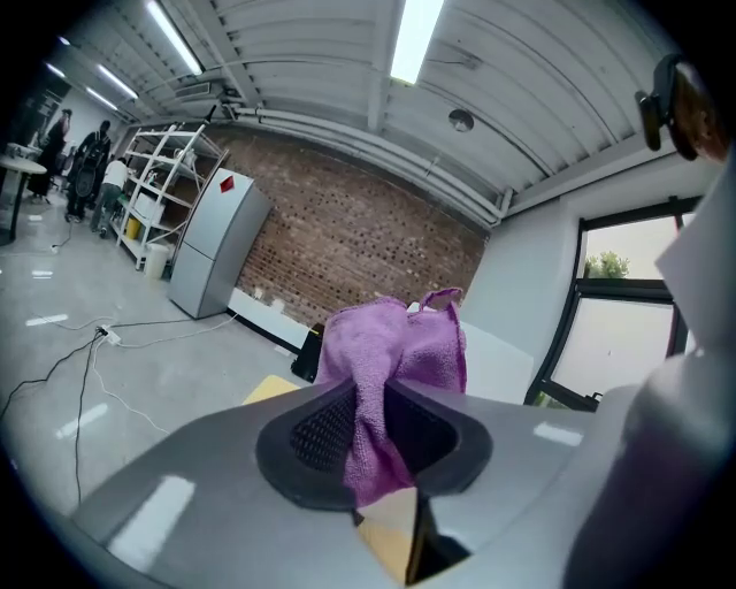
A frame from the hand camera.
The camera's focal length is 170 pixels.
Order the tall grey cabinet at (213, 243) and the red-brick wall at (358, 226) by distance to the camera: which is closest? Closer: the tall grey cabinet
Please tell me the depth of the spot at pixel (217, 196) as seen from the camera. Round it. 120 centimeters, roughly.
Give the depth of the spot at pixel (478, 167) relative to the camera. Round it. Close to 151 centimeters.
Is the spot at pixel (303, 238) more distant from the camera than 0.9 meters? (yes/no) yes
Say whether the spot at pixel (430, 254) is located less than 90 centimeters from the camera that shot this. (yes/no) no
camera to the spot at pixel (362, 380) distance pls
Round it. 10 centimeters from the camera.
